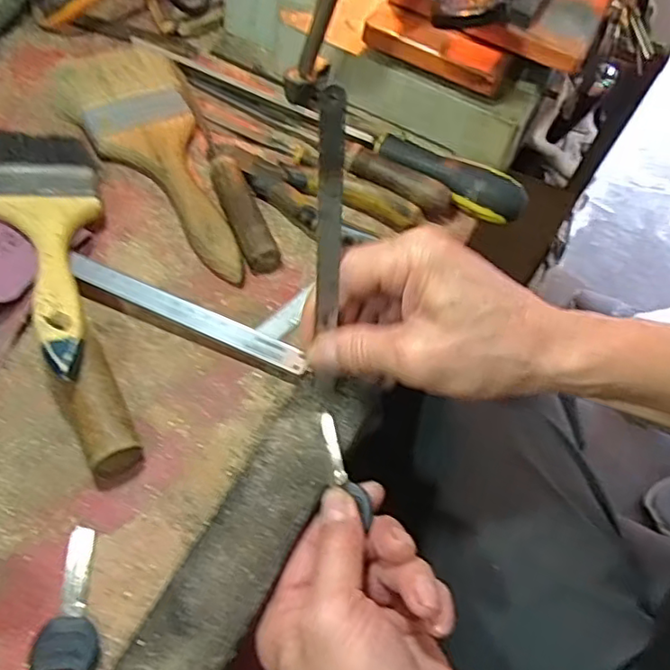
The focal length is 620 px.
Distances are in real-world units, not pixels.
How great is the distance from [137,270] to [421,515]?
0.783 ft

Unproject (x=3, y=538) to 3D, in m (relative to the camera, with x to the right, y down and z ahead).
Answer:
(-0.159, 0.098, 0.296)

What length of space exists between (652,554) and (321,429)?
0.935ft

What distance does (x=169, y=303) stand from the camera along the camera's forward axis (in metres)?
0.36

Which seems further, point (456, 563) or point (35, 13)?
point (35, 13)

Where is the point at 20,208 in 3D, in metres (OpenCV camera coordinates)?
(-0.181, -0.073, 0.356)

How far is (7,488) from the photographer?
307 millimetres

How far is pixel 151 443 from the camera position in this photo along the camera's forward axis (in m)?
0.33

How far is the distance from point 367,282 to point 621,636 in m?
0.25

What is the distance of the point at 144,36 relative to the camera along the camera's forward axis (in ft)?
1.63

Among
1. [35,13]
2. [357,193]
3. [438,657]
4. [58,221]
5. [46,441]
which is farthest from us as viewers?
[35,13]

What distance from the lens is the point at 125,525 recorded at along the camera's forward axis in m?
0.30

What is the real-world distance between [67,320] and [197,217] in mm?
113

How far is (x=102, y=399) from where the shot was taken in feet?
1.02

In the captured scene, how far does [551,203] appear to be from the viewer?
866 millimetres

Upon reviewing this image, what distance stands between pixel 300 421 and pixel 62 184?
207mm

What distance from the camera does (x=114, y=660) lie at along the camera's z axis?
272 mm

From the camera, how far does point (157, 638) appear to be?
0.891 ft

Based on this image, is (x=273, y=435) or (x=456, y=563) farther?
(x=456, y=563)

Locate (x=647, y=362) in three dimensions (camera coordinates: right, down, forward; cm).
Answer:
(14.4, 1.3, 28.4)

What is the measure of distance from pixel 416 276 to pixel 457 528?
17.9 cm

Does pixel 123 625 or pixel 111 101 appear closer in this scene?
pixel 123 625

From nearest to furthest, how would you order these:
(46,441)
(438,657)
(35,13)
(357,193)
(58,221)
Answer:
(438,657) → (46,441) → (58,221) → (357,193) → (35,13)
